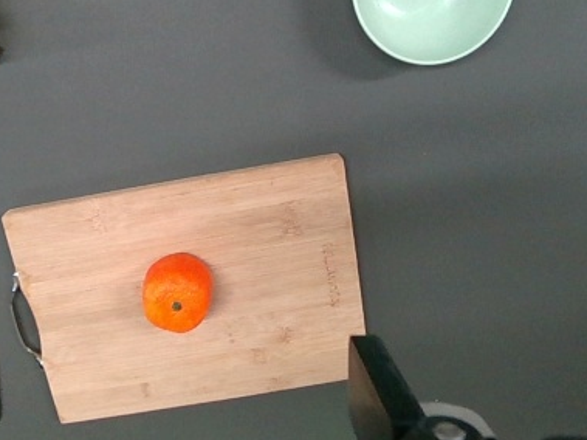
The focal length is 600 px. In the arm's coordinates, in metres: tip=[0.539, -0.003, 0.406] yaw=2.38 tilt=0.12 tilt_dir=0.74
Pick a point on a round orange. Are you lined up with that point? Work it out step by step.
Round orange: pixel (180, 278)
Spot straight below the gripper: (206, 123)
Error right in the image ≈ -0.024 m
Error up in the image ≈ -0.130 m
Image right, in the arm's axes = (cos(yaw), sin(yaw)) = (cos(2.38), sin(2.38)) = (-0.724, 0.690)
Image up, in the arm's axes = (-sin(yaw), cos(yaw)) = (-0.690, -0.724)
Move = error right × image right + error up × image up = -0.024 × (-0.724, 0.690) + (-0.130) × (-0.690, -0.724) = (0.107, 0.078) m
Target = tip + move = (0.539, -0.003) + (0.107, 0.078) = (0.646, 0.075) m
Length of the move = √(0.107² + 0.078²) = 0.132 m
Lined up (within 0.02 m)? 0.132 ≥ 0.02, so no
